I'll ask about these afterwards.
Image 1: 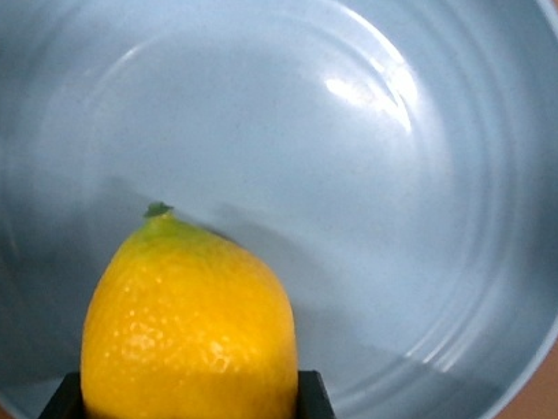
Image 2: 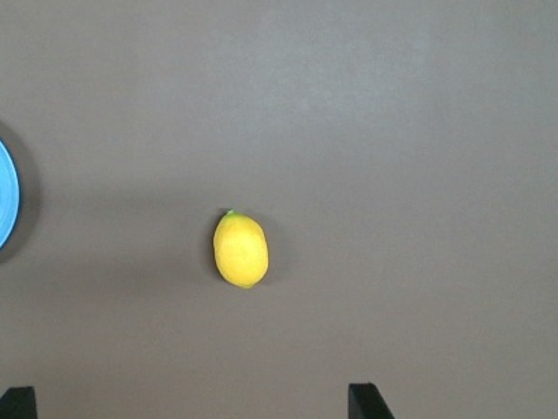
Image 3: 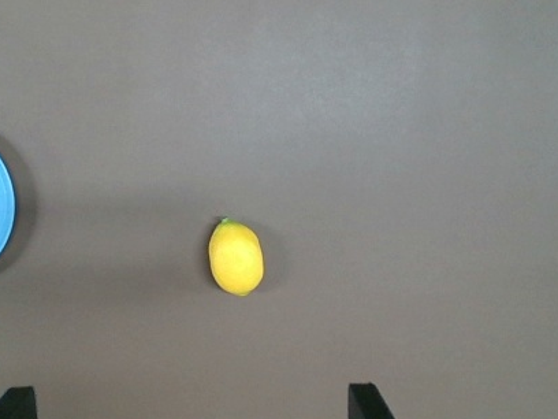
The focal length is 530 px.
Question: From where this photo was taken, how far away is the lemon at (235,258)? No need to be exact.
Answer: 574 millimeters

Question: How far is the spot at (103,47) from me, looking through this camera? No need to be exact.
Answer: 585 millimeters

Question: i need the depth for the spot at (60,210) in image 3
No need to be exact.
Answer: 607 millimeters

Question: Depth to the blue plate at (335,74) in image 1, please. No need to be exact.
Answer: 158 millimeters

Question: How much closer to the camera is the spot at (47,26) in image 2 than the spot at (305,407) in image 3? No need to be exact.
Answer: 106 millimeters

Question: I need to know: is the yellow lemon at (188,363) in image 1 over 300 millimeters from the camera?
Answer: no

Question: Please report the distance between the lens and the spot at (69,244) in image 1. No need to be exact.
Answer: 171 millimeters

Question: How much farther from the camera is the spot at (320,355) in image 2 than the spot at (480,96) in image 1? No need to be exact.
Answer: 514 millimeters

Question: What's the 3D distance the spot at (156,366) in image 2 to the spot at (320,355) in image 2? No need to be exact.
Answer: 204 millimeters

